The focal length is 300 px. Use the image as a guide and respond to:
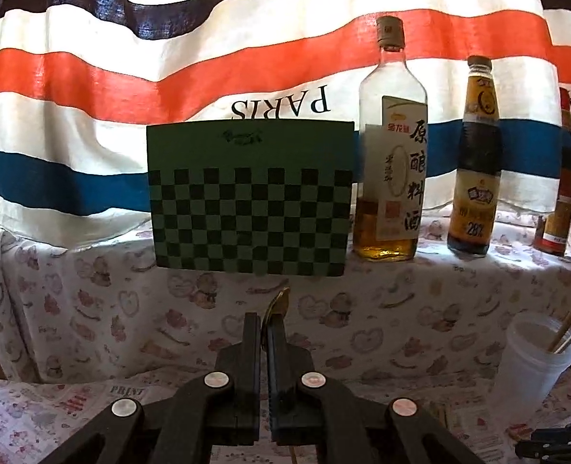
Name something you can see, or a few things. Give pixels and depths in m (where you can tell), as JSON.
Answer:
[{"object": "green checkered board", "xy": [251, 198], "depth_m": 0.238}, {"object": "cooking wine bottle", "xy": [393, 155], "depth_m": 0.259}, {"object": "gold spoon", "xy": [278, 302]}, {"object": "dark sauce bottle", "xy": [477, 174], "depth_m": 0.287}]

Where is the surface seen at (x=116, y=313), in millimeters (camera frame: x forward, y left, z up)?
(298, 198, -95)

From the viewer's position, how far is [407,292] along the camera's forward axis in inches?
11.04

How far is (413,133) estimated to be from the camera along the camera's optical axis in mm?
257

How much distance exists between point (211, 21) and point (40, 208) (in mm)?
290

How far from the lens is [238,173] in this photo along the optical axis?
0.762ft

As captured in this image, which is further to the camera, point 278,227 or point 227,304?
point 227,304

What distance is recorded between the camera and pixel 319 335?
0.949 ft

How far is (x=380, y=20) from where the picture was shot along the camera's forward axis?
0.237m

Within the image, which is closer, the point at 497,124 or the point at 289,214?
the point at 289,214

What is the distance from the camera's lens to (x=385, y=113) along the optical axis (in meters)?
0.247

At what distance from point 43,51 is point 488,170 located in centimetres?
54.4

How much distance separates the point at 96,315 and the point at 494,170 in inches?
20.28

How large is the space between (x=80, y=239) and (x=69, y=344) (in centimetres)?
17.2

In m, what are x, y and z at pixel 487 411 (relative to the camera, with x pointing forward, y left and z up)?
(0.234, -0.240, -0.200)

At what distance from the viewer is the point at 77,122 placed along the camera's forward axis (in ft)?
0.819

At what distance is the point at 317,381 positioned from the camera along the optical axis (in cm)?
7.7

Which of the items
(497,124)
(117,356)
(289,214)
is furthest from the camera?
(117,356)
